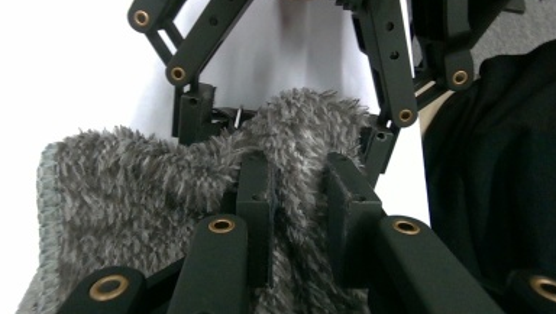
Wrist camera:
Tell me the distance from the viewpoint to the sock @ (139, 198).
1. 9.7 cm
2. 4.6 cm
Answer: 1.
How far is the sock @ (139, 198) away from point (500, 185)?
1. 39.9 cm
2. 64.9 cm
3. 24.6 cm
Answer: 3.
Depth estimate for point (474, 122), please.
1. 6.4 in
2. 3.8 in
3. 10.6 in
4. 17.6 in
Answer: 3.
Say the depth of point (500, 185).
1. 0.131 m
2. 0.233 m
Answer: 2.
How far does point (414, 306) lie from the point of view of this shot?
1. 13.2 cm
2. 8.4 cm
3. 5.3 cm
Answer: 3.
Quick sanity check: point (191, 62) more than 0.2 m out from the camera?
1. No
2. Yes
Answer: 1.
